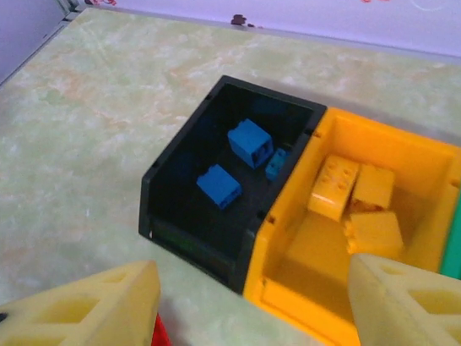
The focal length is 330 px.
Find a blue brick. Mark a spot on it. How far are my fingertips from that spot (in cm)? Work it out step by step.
Where the fingertips would meet: pixel (252, 272), depth ~ 9.3 cm
Blue brick: pixel (222, 189), depth ~ 34.6 cm
Ahead = object depth - fingertip depth = 34.6 - 9.3 = 25.3 cm
Right of the fingertips ~ -2.7 cm
Down from the fingertips ~ 1.1 cm
Distance = sqrt(ahead**2 + right**2 + down**2) = sqrt(25.3**2 + (-2.7)**2 + 1.1**2) = 25.5 cm
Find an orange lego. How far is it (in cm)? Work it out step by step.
Position in the image: (337, 177)
Edges: (322, 214), (344, 158)
Span in the image = sqrt((344 - 322)**2 + (214 - 158)**2) = 60 px
Real span ~ 5.8 cm
Depth = focal length * real span / span in the image = 330 * 5.8 / 60 = 31.9 cm
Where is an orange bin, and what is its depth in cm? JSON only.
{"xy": [299, 265], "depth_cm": 30.6}
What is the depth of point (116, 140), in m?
0.436
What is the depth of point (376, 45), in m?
0.477
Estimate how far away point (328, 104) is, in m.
0.412
